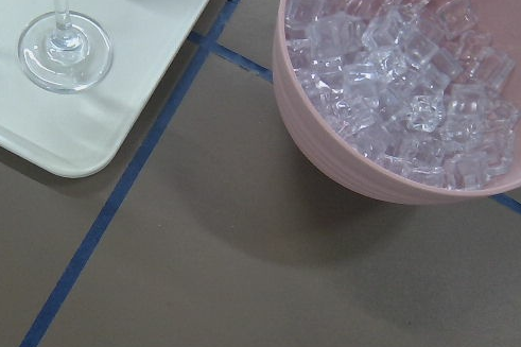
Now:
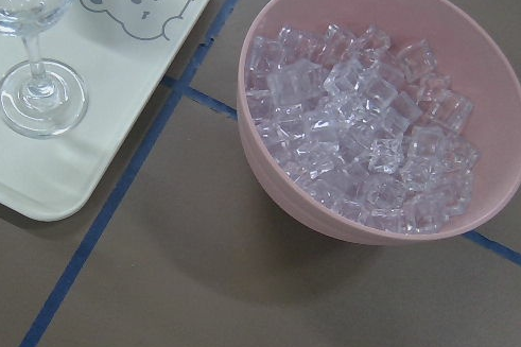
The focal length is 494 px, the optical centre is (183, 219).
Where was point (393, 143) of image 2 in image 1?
[433, 100]
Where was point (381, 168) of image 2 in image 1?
[420, 126]
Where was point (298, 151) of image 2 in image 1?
[338, 104]
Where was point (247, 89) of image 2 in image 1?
[286, 39]
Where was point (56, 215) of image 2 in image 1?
[82, 172]
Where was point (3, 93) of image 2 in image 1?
[25, 46]
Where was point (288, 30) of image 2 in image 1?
out of view
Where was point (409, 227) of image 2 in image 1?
[449, 187]
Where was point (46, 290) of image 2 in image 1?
[71, 248]
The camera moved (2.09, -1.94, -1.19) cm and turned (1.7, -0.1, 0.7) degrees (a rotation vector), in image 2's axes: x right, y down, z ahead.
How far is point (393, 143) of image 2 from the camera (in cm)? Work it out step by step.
Match in image 1: (433, 100)
Lens distortion: small
With the camera's turn undone = (433, 100) rotated by (-1.7, 0.1, -0.7) degrees = (431, 112)
Shift in x = 431 - 393 = 38 px
Pixels from centre = 431 - 183 = 248 px
Depth = (focal length · move right - pixels from centre · move ahead) / shift = (494 · 2.09 - 248 · (-1.19)) / 38 = (1032.46 - (-295.12)) / 38 = 1327.58 / 38 = 34.9 cm
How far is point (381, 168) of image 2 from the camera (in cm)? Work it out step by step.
Match in image 1: (420, 126)
Lens distortion: small
With the camera's turn undone = (420, 126) rotated by (-1.7, 0.1, -0.7) degrees = (419, 138)
Shift in x = 419 - 381 = 38 px
Pixels from centre = 419 - 183 = 236 px
Depth = (focal length · move right - pixels from centre · move ahead) / shift = (494 · 2.09 - 236 · (-1.19)) / 38 = (1032.46 - (-280.84)) / 38 = 1313.3 / 38 = 34.6 cm
